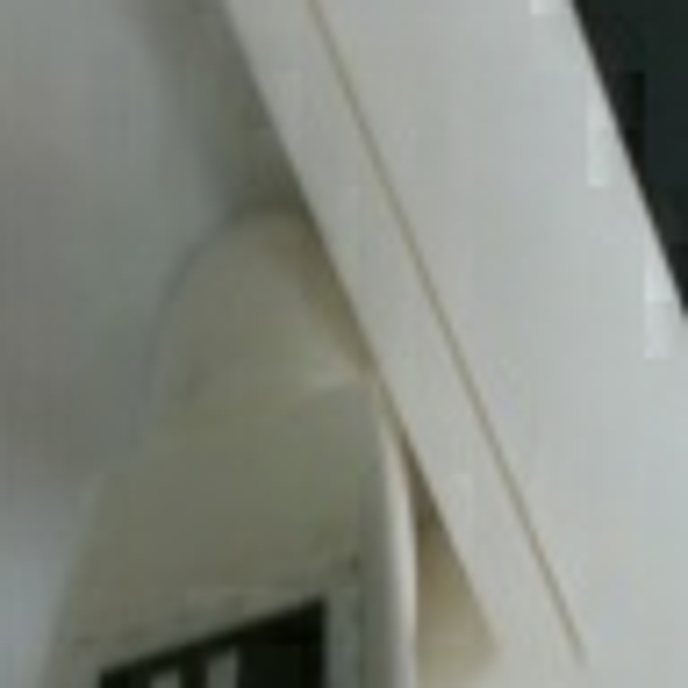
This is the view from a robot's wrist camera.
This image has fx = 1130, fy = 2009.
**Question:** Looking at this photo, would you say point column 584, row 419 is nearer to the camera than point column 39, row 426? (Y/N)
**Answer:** Y

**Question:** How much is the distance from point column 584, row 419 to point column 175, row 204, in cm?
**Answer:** The distance is about 5.4 cm.

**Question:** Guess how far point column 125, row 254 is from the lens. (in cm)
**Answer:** Its depth is about 14.6 cm.

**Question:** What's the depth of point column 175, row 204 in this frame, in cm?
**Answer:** 14.5 cm or so.

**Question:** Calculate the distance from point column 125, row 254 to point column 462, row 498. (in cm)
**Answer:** The distance is about 4.9 cm.

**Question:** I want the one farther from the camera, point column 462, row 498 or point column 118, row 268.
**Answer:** Point column 118, row 268 is the more distant one.

